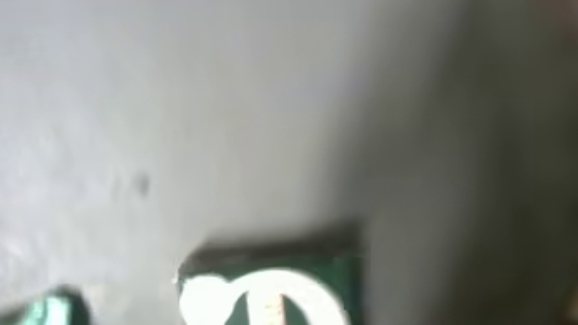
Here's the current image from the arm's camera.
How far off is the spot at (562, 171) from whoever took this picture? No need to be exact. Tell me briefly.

The spot at (562, 171) appears at a camera distance of 22cm.

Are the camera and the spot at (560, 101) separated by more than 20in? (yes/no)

No.

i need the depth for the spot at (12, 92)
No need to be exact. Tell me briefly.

The distance from the camera to the spot at (12, 92) is 22cm.

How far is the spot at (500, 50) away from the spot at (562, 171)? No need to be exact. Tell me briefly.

Going straight from the spot at (500, 50) to the spot at (562, 171) covers 6cm.

